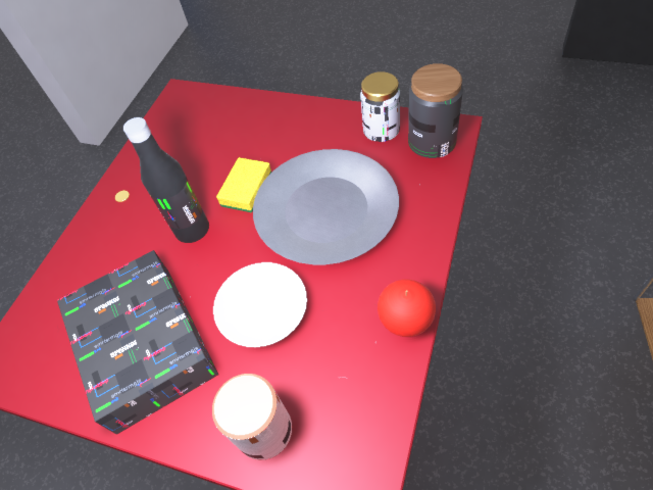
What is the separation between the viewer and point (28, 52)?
189.4cm

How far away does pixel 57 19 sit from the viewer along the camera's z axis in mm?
1931

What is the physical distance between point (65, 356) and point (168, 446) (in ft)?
0.731

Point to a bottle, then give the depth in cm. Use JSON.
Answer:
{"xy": [167, 185], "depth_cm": 74.6}

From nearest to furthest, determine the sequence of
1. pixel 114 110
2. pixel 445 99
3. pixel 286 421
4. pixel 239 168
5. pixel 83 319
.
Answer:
pixel 286 421 → pixel 83 319 → pixel 445 99 → pixel 239 168 → pixel 114 110

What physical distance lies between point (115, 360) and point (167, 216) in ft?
0.757

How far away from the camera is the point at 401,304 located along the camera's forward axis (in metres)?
0.673

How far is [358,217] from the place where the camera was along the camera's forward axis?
842 millimetres

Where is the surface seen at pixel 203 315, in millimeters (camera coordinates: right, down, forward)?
(-183, 106, 778)

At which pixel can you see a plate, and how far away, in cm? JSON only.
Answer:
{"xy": [325, 206], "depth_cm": 86.3}

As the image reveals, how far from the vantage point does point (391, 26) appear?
251.0 centimetres

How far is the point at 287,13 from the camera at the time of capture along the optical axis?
2671 mm

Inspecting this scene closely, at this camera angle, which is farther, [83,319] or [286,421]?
[83,319]

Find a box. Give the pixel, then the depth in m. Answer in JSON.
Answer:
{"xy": [134, 343], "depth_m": 0.695}

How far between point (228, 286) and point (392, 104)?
401 mm

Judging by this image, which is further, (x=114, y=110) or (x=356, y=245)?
(x=114, y=110)

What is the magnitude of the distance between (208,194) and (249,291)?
22.2 cm

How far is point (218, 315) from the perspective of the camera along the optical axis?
2.463 ft

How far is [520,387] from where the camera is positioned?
1.479 metres

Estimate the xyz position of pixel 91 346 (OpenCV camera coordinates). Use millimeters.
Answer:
(-315, 136, 700)

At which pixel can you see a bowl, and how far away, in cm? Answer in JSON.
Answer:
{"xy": [259, 304], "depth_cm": 77.3}
